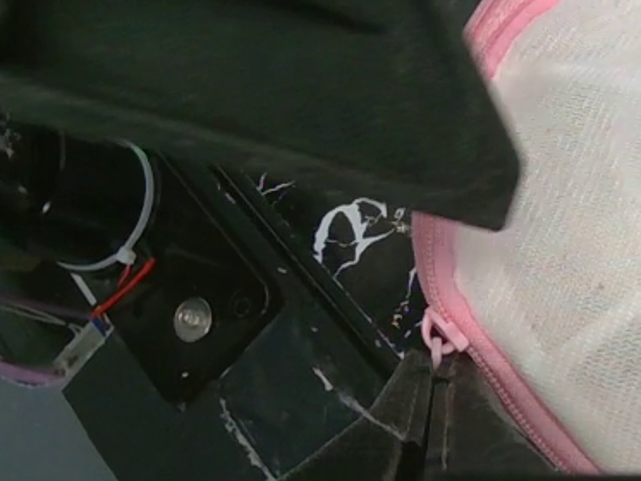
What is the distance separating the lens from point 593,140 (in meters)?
0.14

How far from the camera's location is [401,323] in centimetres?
29.7

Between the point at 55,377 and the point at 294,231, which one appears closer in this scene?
the point at 294,231

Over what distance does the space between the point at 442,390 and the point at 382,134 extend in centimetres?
4.1

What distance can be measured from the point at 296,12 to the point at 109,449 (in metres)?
0.30

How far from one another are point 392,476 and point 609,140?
0.09 metres

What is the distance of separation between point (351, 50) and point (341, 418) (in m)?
0.22

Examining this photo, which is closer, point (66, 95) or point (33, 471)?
point (66, 95)

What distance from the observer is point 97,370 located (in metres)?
0.37

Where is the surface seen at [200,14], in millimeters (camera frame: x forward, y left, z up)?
(98, 14, 28)

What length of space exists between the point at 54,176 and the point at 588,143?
0.23 m

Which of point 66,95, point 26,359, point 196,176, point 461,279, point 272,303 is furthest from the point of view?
point 26,359

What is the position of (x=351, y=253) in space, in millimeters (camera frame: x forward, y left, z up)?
(317, -14, -6)

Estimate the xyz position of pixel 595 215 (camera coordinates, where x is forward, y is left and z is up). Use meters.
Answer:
(0.141, -0.054, 0.005)

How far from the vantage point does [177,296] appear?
35.5 centimetres

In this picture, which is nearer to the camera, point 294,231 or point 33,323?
point 294,231

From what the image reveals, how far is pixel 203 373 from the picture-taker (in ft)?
1.11

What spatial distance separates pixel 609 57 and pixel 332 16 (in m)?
0.07

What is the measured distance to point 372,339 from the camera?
0.30 meters

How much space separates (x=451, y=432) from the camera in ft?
0.31

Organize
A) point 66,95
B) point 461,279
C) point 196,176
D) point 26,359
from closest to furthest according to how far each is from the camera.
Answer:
point 66,95, point 461,279, point 196,176, point 26,359

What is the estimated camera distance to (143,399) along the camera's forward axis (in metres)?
0.35

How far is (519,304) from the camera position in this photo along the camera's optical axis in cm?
13.9
